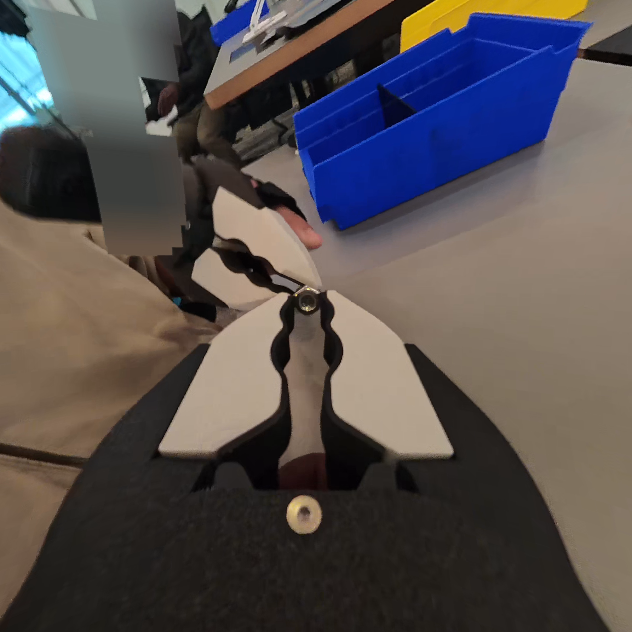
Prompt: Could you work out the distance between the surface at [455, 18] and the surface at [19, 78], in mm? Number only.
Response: 4878

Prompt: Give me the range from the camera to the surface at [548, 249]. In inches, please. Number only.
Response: 10.5

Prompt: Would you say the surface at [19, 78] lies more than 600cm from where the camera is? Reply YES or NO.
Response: NO

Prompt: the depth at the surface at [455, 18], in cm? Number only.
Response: 45.8

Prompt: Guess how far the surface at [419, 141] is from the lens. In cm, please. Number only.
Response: 32.1

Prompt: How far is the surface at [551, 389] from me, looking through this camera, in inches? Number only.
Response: 8.1

